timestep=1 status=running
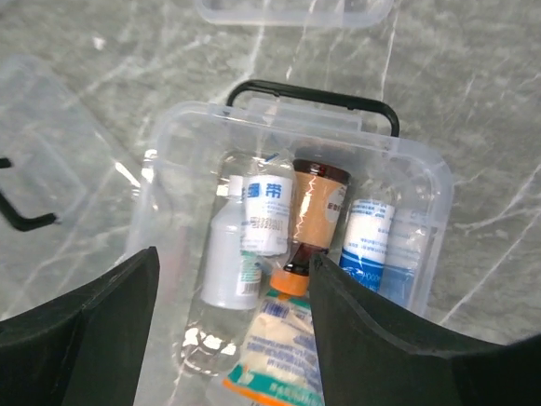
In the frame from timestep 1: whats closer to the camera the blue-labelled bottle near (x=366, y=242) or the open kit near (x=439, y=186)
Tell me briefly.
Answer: The closer one is the open kit.
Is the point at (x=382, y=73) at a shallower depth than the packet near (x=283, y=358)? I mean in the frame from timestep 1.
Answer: Nope
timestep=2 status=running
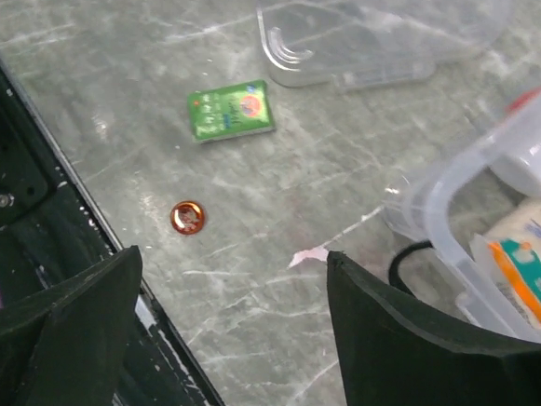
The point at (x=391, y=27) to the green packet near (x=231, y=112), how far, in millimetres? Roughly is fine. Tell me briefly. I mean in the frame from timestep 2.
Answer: I'd say 132mm.
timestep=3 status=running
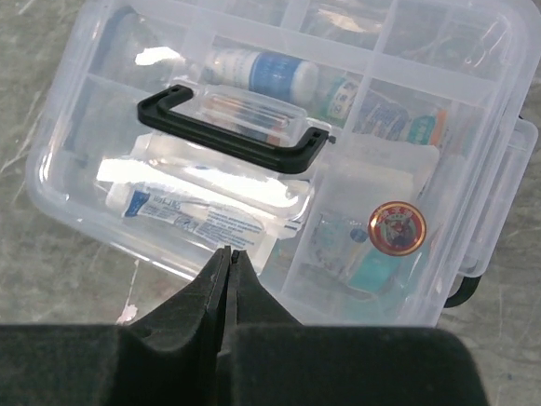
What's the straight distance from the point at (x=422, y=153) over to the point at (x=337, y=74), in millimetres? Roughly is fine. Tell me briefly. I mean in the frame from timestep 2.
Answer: Around 85mm, point to point.
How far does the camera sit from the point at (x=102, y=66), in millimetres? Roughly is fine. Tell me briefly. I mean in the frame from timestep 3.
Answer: The camera is 210mm from the point at (x=102, y=66).
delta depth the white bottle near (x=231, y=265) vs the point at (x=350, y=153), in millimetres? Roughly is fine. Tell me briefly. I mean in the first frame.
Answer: Roughly 58mm.
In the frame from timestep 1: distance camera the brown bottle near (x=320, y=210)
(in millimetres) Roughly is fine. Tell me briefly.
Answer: Around 292mm.
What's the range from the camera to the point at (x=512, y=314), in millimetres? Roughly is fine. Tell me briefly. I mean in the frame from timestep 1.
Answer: It's roughly 314mm from the lens.
